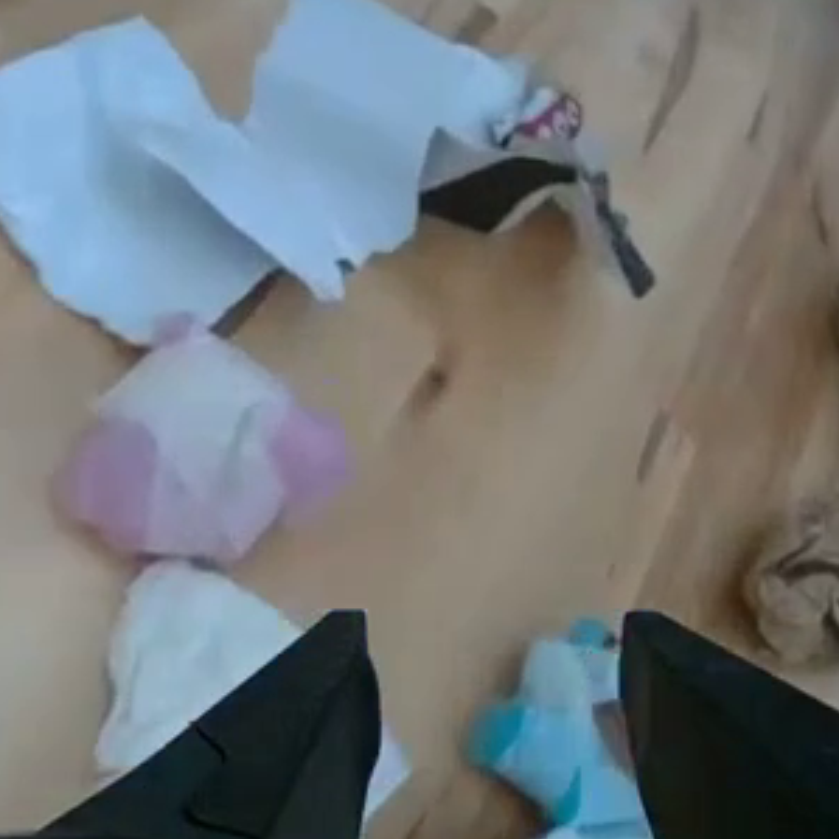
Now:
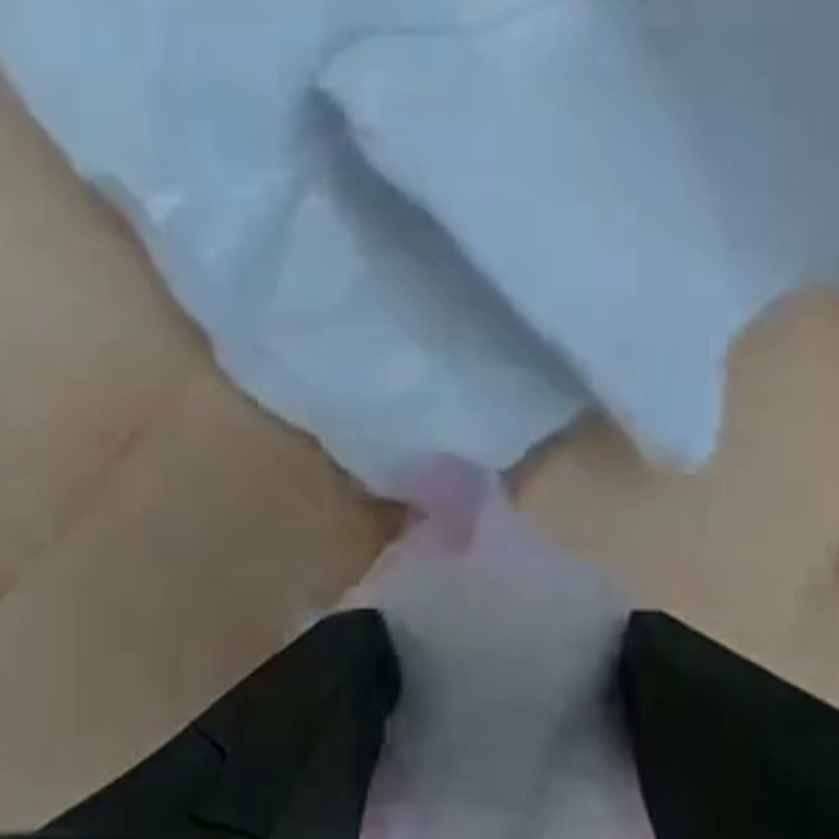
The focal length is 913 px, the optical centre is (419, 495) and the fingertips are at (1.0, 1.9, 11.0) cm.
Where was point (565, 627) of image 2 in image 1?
[250, 401]
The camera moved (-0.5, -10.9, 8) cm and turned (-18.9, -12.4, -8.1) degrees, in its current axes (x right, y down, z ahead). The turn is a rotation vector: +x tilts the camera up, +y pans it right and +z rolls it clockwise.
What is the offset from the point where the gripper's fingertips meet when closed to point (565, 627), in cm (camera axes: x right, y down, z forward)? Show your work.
In image 1: (250, 401)
Lens distortion: small
Without the rotation = (250, 401) rotated by (18.9, 12.4, 8.1) degrees = (483, 66)
Disparity in y = 66 - 627 = -561 px
Pixels from centre = 66 - 495 = -429 px
Depth = (focal length × move down - pixels from centre × move ahead) / disparity = (913 × (-10.9) - (-429) × 8) / (-561) = (-9951.7 - (-3432)) / (-561) = -6519.7 / (-561) = 11.6 cm
Right of the camera = (x - centre x) × depth / focal length = (565 - 419) × 11.6 / 913 = 1.9 cm
Down from the camera = (y - centre y) × depth / focal length = (627 - 495) × 11.6 / 913 = 1.7 cm
Offset = (right, down, depth) - fingertips = (1.9, 1.7, 11.6) - (1.0, 1.9, 11.0) = (0.9, -0.2, 0.6) cm
Between the fingers? maybe
